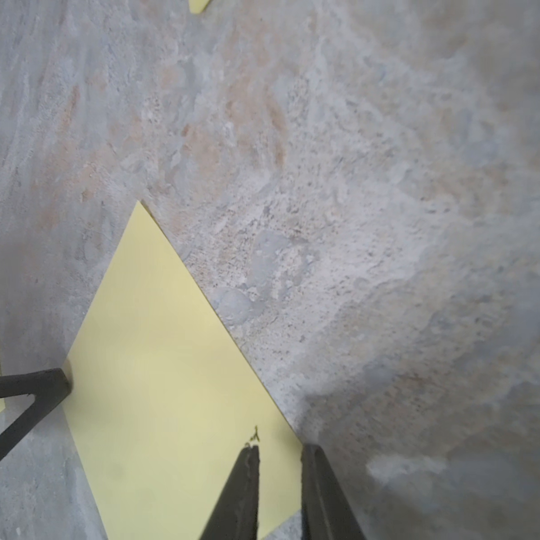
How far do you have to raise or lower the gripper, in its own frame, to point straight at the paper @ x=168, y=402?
Down 2.3 cm.

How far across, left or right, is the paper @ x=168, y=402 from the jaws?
Left 5.4 cm.

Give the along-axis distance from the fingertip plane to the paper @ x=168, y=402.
4.3 cm.

